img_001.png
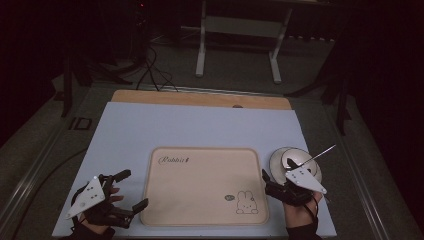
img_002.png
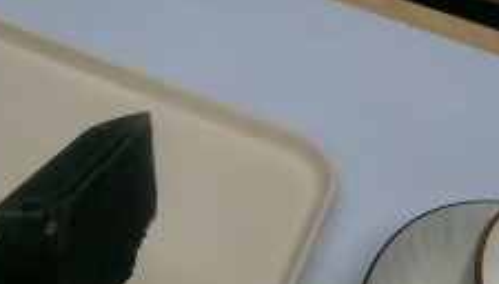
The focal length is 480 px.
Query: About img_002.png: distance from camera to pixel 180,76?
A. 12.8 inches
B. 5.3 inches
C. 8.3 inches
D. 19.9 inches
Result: A
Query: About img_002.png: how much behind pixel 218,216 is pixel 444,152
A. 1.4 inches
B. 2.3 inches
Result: B
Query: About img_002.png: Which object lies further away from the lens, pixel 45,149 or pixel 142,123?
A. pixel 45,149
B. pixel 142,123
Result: A
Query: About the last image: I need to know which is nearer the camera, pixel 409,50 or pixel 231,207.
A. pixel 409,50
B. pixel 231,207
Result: B
